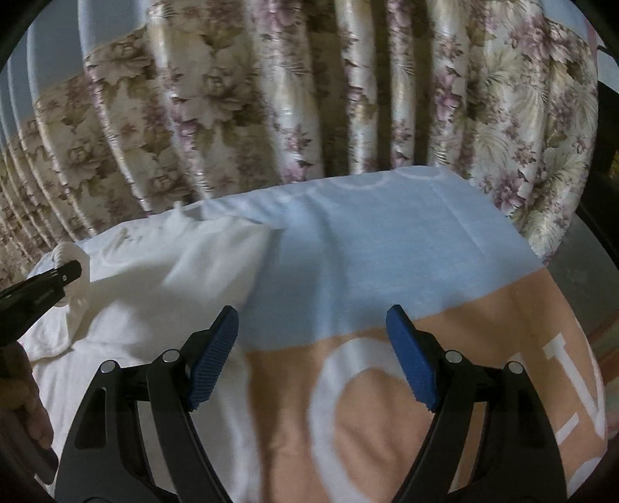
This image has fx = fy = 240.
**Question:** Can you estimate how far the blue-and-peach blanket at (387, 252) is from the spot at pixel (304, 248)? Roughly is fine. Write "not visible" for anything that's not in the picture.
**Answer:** 8 centimetres

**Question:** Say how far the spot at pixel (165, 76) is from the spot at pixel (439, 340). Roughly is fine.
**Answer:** 55 centimetres

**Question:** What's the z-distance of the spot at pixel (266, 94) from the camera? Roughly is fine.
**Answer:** 41 centimetres

